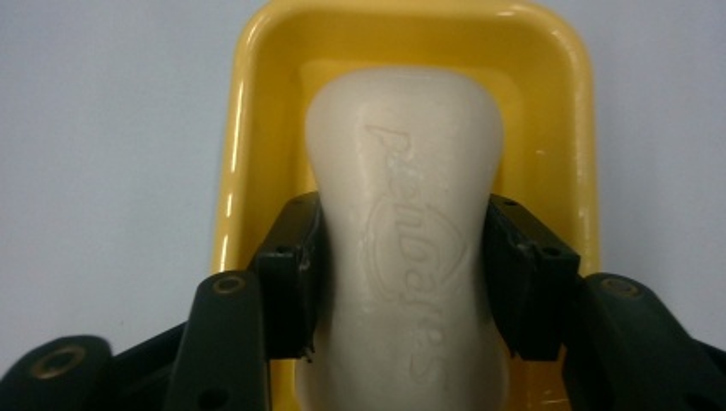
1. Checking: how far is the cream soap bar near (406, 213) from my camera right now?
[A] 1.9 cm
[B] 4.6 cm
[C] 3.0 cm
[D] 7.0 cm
[D]
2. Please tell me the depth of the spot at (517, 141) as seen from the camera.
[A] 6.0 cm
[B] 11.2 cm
[B]
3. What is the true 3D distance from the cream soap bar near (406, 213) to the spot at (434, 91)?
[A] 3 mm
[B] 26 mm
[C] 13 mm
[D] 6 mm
[B]
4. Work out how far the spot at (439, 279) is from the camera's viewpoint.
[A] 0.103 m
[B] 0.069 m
[B]
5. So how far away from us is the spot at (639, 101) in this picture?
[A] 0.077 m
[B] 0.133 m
[B]
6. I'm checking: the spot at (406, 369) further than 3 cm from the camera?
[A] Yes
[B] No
[A]
